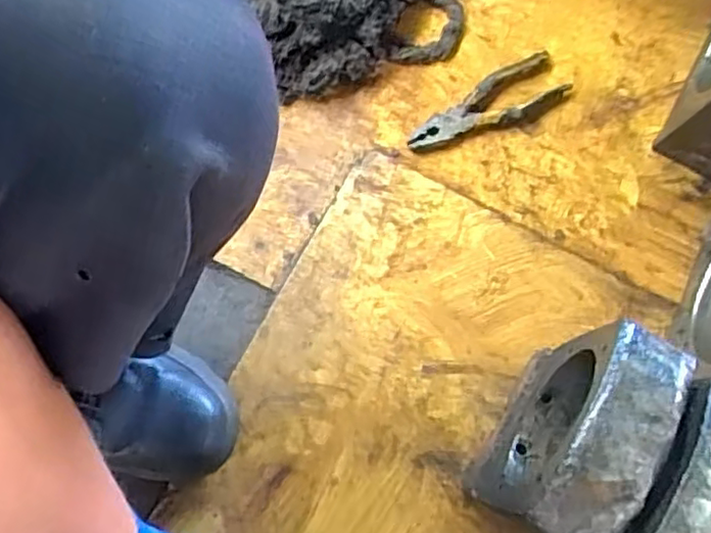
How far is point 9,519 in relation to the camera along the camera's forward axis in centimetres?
28.4

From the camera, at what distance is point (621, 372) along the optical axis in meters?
0.456

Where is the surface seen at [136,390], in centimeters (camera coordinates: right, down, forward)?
(-18.3, 10.4, 57.1)

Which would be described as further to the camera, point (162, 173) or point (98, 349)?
point (98, 349)

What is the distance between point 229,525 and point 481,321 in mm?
287

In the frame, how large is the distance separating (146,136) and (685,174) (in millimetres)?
635

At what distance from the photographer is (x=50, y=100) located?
19.6 centimetres

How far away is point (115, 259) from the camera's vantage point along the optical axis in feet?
0.750

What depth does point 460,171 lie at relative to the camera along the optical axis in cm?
68.3

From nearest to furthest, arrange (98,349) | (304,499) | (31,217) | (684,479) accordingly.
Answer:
1. (31,217)
2. (98,349)
3. (684,479)
4. (304,499)

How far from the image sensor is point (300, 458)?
0.599 metres

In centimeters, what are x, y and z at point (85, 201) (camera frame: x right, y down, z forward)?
(-8.4, -2.0, 21.2)

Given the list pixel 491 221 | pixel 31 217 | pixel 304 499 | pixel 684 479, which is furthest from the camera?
pixel 491 221

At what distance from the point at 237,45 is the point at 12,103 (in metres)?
0.076

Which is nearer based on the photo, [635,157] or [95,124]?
[95,124]

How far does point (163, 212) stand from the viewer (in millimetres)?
213

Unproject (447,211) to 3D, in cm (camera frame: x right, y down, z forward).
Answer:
(9.1, -5.4, 66.8)

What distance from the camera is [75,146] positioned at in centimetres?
20.0

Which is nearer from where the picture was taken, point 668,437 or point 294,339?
point 668,437

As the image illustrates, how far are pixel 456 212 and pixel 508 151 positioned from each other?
0.085 meters

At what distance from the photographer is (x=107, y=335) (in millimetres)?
263

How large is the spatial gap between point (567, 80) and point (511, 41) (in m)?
0.070

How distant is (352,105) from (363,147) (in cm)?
4.4
